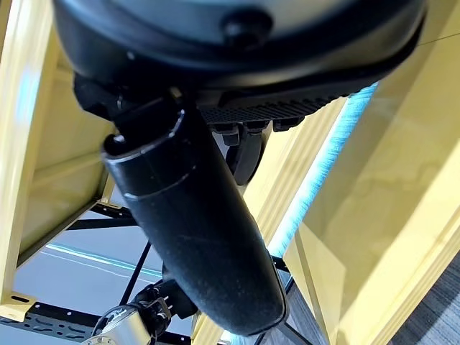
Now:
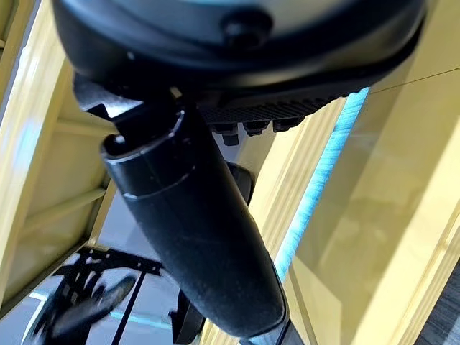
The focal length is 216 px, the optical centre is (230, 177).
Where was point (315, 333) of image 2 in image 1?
[317, 294]
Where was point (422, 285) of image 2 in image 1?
[432, 253]
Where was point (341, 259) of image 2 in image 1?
[349, 227]
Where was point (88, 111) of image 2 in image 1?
on the gripper
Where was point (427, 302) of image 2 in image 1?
[435, 269]
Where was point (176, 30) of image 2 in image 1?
on the gripper
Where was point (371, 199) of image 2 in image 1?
[387, 167]
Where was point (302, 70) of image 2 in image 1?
on the gripper
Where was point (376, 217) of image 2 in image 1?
[390, 185]
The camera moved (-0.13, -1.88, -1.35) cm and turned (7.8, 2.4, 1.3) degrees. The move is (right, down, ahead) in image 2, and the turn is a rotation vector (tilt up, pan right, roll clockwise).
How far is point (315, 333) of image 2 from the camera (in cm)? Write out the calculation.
Match in image 1: (317, 294)
Lens distortion: small
Without the rotation = (317, 294) rotated by (-7.8, -2.4, -1.3) degrees = (317, 331)
Parallax in x = 317 − 315 = 2 px, too small to triangulate
Estimated depth ≈ 64.2 cm
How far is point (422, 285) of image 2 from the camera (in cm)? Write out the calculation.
Match in image 1: (432, 253)
Lens distortion: small
Without the rotation = (432, 253) rotated by (-7.8, -2.4, -1.3) degrees = (428, 279)
Parallax in x = 428 − 422 = 6 px, too small to triangulate
Estimated depth ≈ 43.1 cm
